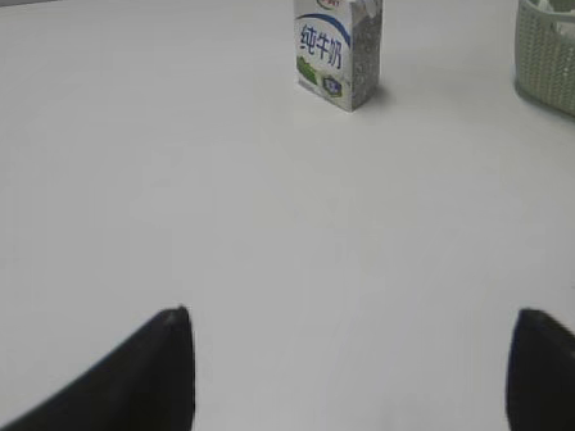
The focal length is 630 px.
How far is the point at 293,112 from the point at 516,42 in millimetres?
190

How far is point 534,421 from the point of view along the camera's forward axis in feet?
0.339

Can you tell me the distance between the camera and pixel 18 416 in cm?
37.8

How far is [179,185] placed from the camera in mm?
483

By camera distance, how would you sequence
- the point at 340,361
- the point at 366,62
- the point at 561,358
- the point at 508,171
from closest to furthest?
the point at 561,358
the point at 340,361
the point at 508,171
the point at 366,62

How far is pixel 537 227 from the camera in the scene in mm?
432

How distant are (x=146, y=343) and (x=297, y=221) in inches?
13.76

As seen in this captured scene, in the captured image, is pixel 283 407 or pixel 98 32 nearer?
pixel 283 407

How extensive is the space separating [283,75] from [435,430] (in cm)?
33.3

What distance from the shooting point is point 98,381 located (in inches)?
3.67

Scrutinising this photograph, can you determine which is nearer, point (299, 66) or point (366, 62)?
point (366, 62)

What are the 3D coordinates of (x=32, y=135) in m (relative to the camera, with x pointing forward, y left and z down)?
(0.530, 0.205, -0.066)

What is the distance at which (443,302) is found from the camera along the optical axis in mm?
400

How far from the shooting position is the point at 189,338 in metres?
0.118

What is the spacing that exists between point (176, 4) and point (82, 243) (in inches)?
11.82

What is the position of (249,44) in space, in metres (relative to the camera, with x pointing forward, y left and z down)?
(0.593, 0.036, -0.162)

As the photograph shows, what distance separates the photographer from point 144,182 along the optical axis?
487 mm

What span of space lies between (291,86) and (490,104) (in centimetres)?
17.1

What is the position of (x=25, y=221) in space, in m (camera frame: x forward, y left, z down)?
(0.471, 0.186, 0.004)

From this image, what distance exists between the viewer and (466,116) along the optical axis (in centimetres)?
50.9

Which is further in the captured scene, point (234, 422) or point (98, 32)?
point (98, 32)

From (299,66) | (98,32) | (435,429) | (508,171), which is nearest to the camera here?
(435,429)

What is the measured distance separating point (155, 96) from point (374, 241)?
24.1 cm
